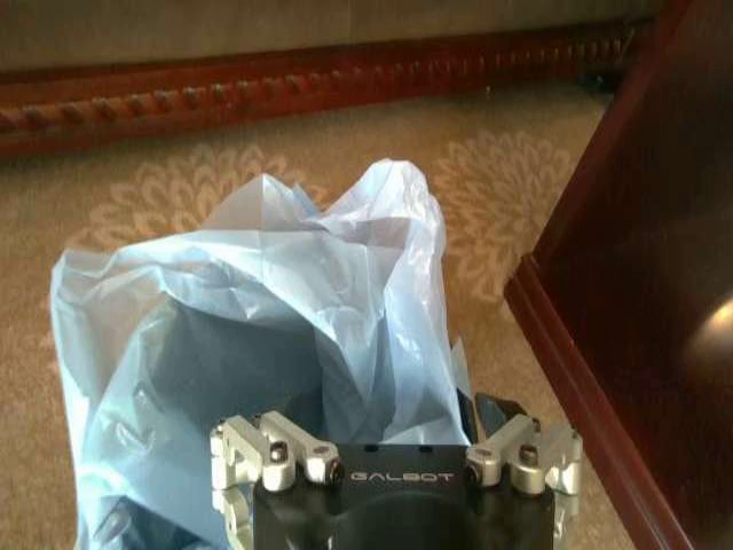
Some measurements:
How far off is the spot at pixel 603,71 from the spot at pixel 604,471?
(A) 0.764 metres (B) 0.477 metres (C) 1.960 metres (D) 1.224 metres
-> A
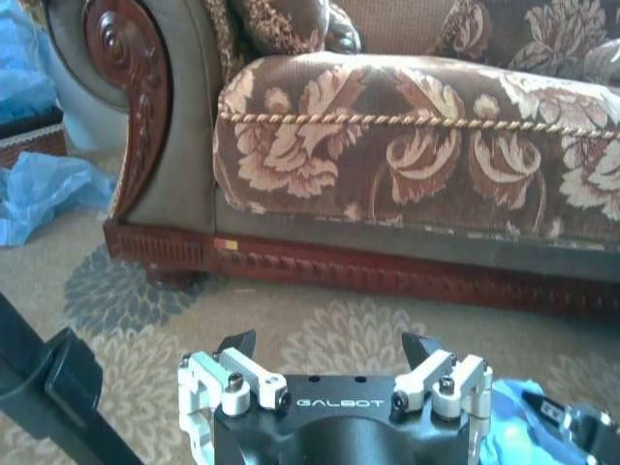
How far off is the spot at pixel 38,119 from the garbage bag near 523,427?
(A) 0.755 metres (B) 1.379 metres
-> B
